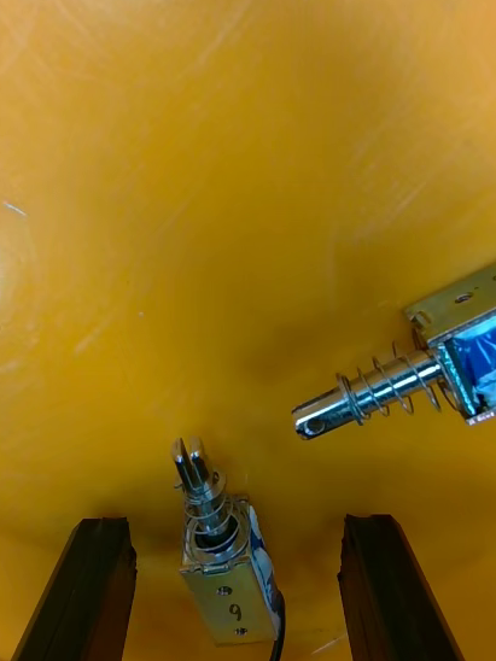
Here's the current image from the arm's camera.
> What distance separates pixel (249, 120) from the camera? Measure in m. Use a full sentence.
The estimated depth of pixel (249, 120) from the camera is 0.06m.
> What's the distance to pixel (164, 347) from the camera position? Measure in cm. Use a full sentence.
Pixel (164, 347) sits 8cm from the camera.
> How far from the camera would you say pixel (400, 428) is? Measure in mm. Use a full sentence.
The range from the camera to pixel (400, 428) is 93mm.
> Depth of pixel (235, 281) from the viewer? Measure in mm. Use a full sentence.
Seen from the camera, pixel (235, 281) lies at a depth of 73mm.
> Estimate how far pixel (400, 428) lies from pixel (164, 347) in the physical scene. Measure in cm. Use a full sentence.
Pixel (164, 347) and pixel (400, 428) sit about 5cm from each other.
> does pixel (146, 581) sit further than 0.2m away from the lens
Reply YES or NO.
NO
